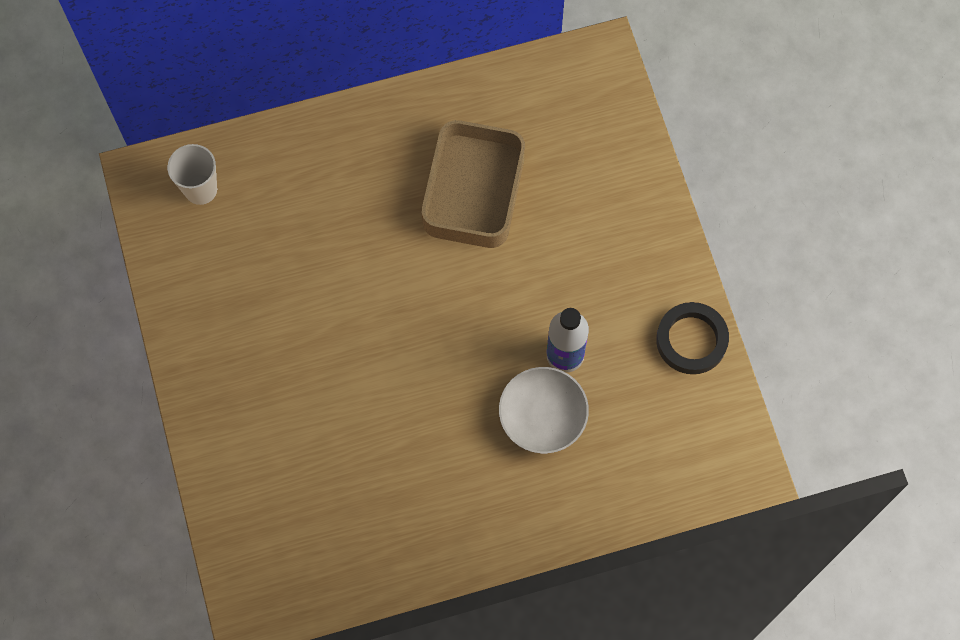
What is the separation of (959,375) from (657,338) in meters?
1.069

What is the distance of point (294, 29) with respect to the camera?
3202 millimetres

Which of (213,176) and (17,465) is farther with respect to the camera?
(17,465)

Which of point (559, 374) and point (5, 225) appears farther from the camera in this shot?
point (5, 225)

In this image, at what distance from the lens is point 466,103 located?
9.138 ft

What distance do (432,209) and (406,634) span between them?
0.875 meters

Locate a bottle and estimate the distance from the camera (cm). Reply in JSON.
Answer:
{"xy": [567, 340], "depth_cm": 250.8}

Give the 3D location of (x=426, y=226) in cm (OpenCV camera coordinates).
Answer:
(-8.4, -14.7, 268.5)

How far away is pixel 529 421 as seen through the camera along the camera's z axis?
260.6cm

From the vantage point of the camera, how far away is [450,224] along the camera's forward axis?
271.3 centimetres

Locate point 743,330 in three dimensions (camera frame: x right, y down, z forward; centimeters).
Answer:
(53.6, 2.1, 347.7)

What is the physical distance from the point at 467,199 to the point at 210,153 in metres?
0.411

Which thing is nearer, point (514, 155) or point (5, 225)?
point (514, 155)

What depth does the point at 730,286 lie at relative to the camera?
3508 mm

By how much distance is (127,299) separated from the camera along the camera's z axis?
350.3 cm

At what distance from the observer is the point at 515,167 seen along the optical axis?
9.004 feet

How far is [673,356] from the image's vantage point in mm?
2618

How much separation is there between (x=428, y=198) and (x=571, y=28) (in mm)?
1140
